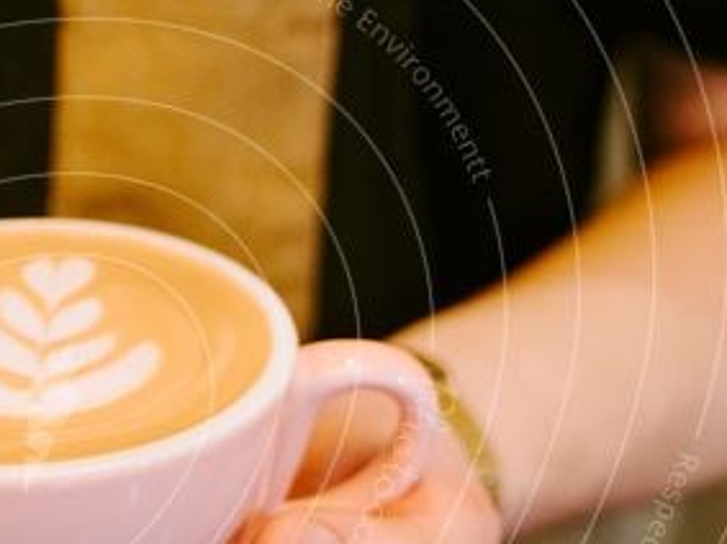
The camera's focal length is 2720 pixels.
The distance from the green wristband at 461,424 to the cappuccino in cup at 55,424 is 10 cm.
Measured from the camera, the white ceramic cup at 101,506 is 52 cm away.
